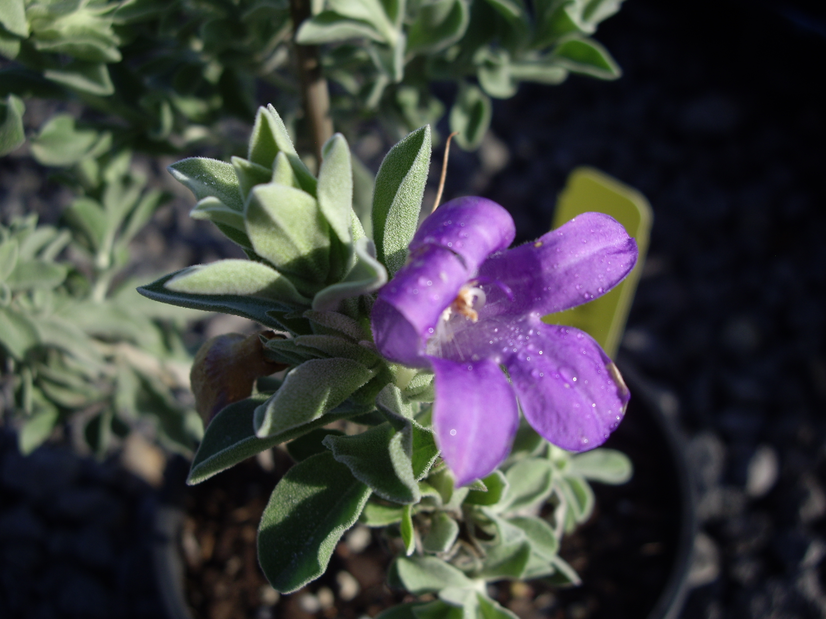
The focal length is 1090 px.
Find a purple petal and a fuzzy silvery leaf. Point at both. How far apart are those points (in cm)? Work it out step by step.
Purple petal: at (559, 267), depth: about 10.7 cm
Fuzzy silvery leaf: at (243, 437), depth: about 11.1 cm
Gap across the image: about 3.6 cm
Depth gap = 11.1 - 10.7 = 0.4 cm
Straight-line distance = sqrt(gap across the image^2 + depth gap^2) = sqrt(3.6^2 + 0.4^2) = 3.6 cm
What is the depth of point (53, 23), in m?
0.131
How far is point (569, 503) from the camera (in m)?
0.145
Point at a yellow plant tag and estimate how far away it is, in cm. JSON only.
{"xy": [636, 225], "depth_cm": 15.7}
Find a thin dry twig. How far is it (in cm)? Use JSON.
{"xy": [443, 172], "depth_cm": 12.0}
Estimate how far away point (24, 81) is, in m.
0.146
